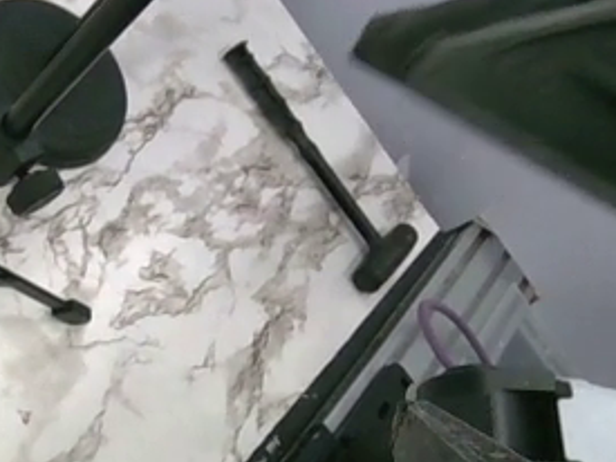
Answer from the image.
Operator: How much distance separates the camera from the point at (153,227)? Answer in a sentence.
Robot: Looking through the camera, the point at (153,227) is about 54 cm away.
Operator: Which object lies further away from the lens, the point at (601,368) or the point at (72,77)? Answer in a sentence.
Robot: Between the point at (72,77) and the point at (601,368), the one that lies farther from the camera is the point at (601,368).
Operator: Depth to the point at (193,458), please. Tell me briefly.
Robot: The camera depth at the point at (193,458) is 50 cm.
